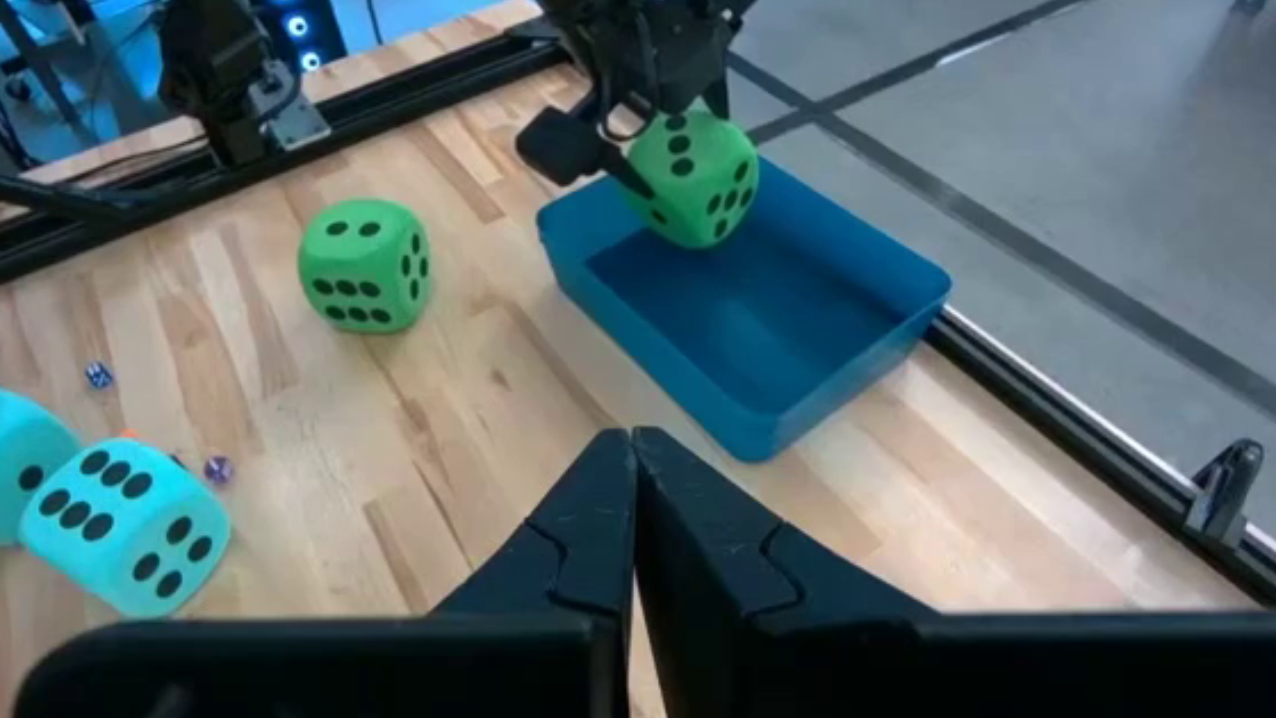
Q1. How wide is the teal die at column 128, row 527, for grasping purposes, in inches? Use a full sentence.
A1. The true width of the teal die at column 128, row 527 is 4.1 inches.

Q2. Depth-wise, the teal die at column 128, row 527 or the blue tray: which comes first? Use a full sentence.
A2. Comparing the teal die at column 128, row 527 with the blue tray, the nearer to the camera is the teal die.

